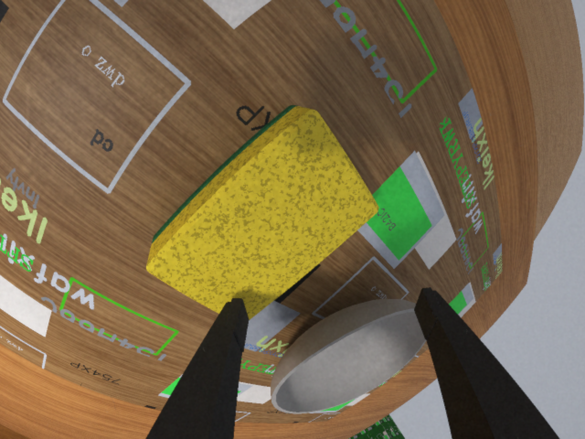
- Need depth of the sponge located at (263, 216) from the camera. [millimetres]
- 92mm
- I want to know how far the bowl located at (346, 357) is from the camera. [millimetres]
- 212mm
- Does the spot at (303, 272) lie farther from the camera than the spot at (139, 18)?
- yes
